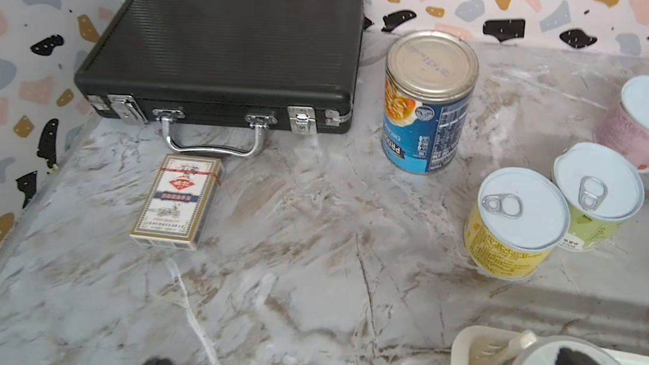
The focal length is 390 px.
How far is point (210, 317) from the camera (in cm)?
33.9
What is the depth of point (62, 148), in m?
0.49
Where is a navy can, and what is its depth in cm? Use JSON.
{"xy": [432, 63], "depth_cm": 35.4}
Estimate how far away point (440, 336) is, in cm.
33.0
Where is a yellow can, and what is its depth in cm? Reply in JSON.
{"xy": [518, 223], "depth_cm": 32.1}
